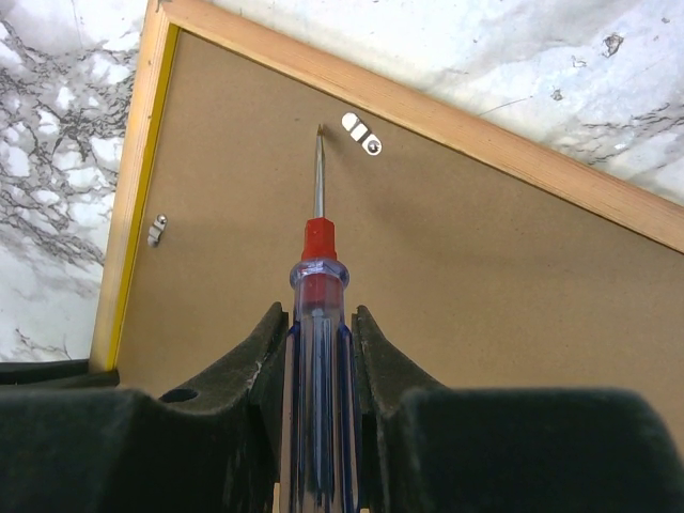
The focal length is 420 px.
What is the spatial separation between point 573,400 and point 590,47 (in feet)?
0.59

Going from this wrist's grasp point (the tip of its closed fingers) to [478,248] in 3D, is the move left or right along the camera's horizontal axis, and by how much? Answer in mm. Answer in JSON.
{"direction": "right", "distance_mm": 68}

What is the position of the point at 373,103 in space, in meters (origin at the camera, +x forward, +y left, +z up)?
(0.184, -0.012, 0.069)

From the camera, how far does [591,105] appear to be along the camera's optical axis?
17.1 cm

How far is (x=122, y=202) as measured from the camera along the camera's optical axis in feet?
0.81

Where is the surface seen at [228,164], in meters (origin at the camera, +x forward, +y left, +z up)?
(0.225, 0.063, 0.051)

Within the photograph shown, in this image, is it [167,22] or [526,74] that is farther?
[167,22]

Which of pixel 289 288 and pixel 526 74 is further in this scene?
pixel 289 288

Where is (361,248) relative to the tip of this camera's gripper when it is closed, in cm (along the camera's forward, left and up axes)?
(6.4, -1.4, 2.5)

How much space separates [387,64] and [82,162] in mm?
206

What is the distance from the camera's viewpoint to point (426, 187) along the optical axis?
0.641 ft

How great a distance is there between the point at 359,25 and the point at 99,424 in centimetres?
20.1

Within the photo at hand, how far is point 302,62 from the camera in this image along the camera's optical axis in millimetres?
187

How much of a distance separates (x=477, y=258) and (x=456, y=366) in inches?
2.30

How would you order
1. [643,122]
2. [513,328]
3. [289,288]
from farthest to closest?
[289,288] → [513,328] → [643,122]

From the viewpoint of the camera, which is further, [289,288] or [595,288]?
[289,288]

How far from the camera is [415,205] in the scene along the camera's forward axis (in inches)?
7.84

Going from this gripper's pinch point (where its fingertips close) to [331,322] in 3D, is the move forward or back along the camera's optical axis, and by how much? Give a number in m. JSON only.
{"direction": "back", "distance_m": 0.024}

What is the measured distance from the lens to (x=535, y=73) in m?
0.17

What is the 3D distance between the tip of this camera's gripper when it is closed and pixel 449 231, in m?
0.08

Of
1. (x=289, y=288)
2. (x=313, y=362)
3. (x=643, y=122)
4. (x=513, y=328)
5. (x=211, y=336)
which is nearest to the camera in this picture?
(x=313, y=362)

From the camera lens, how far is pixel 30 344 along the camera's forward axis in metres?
0.34

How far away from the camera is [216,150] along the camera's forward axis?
225 mm

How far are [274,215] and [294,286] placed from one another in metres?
0.10

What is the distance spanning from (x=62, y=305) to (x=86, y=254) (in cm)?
5.6

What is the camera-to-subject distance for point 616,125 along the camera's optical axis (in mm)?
170

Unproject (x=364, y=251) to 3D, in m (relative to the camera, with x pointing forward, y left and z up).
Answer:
(0.213, -0.010, 0.004)
